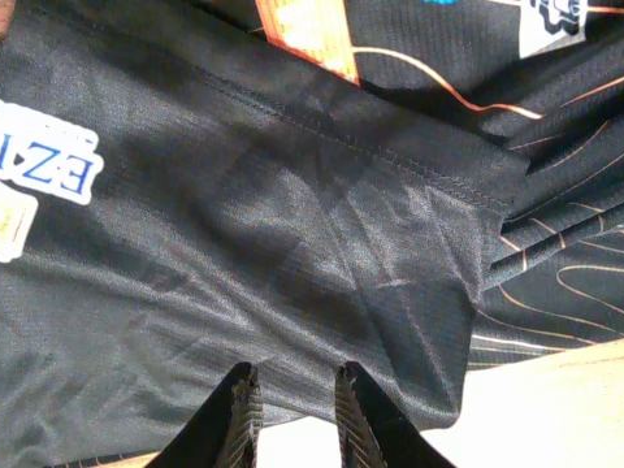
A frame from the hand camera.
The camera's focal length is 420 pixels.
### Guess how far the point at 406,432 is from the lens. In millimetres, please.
63 mm.

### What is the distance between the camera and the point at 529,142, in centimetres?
Looks like 15.3 cm.

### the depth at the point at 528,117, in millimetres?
It's 146 mm away.

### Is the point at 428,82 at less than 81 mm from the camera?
No.

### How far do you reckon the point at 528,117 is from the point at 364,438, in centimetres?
roughly 12.6 cm

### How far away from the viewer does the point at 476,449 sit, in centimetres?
I'd estimate 23.5 cm.

